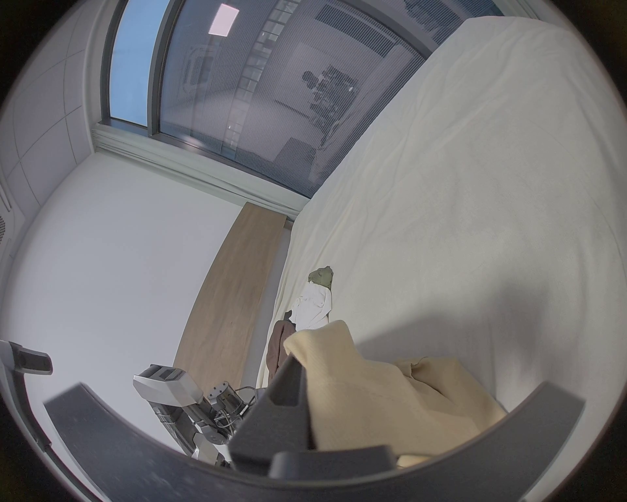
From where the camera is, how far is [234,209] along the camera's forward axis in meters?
1.381

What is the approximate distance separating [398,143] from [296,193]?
36.26 inches

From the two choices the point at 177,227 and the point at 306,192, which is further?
the point at 306,192

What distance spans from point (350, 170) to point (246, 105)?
89.5 cm

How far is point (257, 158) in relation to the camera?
124.5 centimetres

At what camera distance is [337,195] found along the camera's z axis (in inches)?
31.22

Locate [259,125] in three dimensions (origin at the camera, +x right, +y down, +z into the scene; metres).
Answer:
(-0.394, -0.909, 1.015)

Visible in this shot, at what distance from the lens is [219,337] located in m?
0.840

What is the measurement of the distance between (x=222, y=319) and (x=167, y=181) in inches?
51.90

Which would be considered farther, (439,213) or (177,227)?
(177,227)

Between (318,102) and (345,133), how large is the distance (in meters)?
0.281

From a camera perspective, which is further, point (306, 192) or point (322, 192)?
point (306, 192)

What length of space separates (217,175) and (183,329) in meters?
1.095

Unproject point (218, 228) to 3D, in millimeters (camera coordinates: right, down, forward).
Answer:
(-758, -181, 1227)

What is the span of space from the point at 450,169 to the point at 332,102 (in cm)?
98.8

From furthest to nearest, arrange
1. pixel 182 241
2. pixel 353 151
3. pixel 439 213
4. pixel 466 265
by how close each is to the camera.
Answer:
pixel 182 241 > pixel 353 151 > pixel 439 213 > pixel 466 265

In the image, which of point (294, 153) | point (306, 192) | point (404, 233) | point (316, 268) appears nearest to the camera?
point (404, 233)

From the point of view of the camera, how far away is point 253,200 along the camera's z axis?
1.335 metres

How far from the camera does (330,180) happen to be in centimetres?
100.5

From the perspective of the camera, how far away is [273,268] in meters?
1.249

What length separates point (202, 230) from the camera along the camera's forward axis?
115.4cm

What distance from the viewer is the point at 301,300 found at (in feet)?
2.079

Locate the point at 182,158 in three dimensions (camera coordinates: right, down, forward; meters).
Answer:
(-1.027, -0.722, 1.006)
